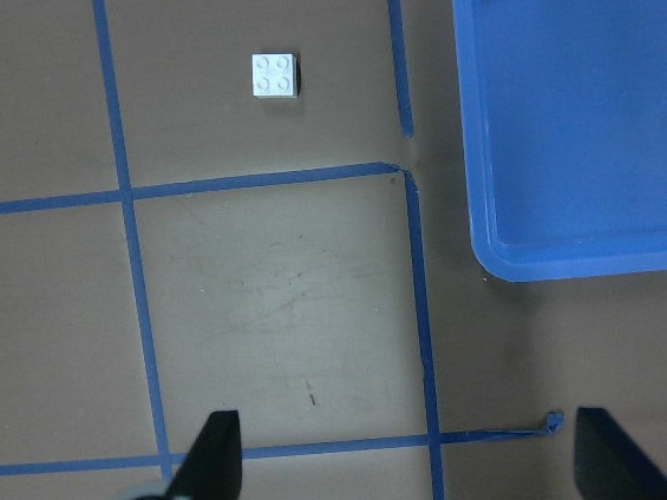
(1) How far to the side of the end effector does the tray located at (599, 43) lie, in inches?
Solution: right: 6.6 in
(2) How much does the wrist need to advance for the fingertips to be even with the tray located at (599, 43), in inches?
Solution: 11.6 in
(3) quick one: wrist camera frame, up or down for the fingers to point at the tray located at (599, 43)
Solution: up
